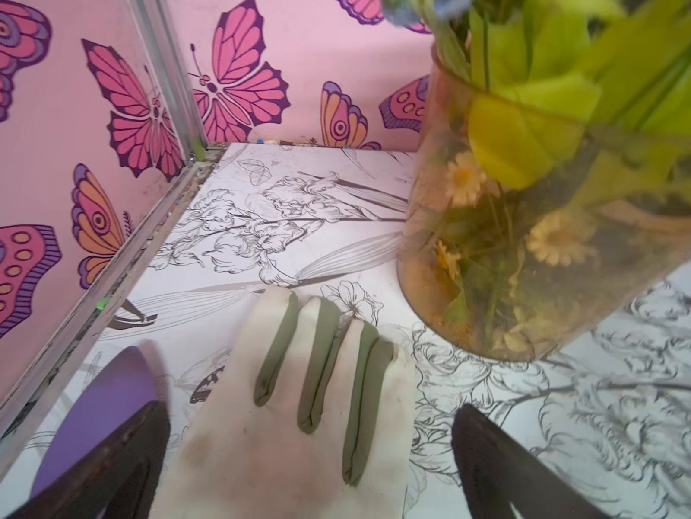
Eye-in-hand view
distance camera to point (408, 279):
24 cm
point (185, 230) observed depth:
30 cm
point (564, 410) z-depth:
21 cm
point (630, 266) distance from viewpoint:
15 cm
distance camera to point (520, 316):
19 cm
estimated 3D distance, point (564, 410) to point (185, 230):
36 cm
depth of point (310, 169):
38 cm
